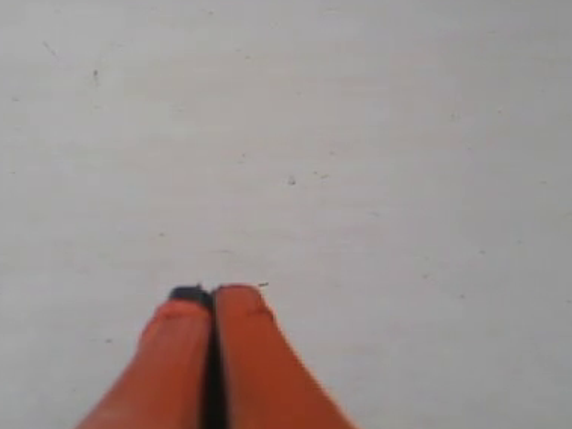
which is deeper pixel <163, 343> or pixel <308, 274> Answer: pixel <308, 274>
